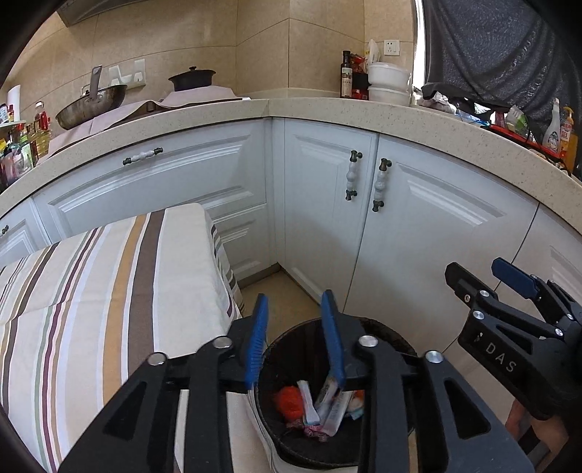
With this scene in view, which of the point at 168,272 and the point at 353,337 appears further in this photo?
the point at 168,272

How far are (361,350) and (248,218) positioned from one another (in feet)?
2.51

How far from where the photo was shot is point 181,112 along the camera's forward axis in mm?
458

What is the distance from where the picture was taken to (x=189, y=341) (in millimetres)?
160

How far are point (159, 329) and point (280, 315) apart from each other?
0.75 meters

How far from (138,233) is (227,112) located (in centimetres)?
43.6

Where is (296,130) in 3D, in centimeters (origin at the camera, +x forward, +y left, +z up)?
(57.8, -0.7, 32.5)

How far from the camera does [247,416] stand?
115mm

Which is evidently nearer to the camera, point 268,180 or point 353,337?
point 353,337

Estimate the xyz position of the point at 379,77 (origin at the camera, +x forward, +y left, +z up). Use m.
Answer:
(0.623, -0.323, 0.629)

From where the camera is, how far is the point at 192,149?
55.0 cm

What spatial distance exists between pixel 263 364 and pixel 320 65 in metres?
0.99

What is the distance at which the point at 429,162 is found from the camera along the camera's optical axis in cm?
32.6

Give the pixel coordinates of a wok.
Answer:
[91, 106]

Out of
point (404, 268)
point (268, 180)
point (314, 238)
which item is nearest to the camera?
point (404, 268)

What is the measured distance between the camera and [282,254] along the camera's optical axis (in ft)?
3.08

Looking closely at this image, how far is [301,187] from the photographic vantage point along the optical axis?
2.191ft

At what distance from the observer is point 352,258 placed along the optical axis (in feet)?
1.97
